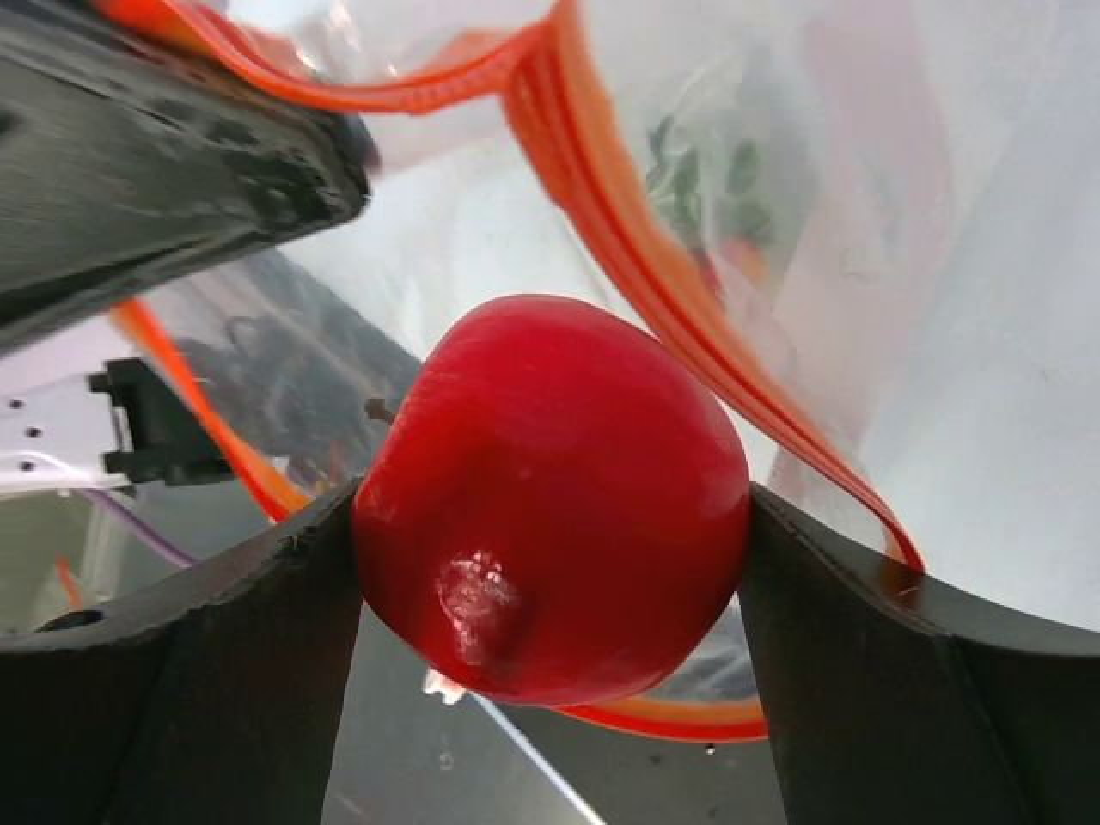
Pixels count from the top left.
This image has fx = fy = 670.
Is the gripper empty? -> No, it is holding something.
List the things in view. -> Red apple, black gripper fingers, clear plastic bag with orange zip edges, purple wire
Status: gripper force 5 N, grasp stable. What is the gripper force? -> 5 N
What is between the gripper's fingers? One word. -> Apple
What does the object at pixel column 550, row 499 measure across? -> Roughly 67 mm
